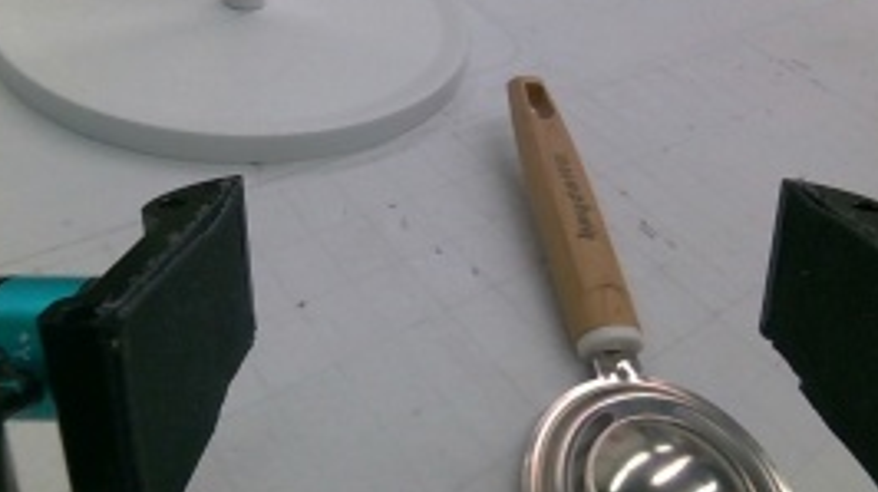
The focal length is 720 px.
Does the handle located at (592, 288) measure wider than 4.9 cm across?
no

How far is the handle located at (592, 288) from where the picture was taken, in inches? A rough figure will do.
8 in.

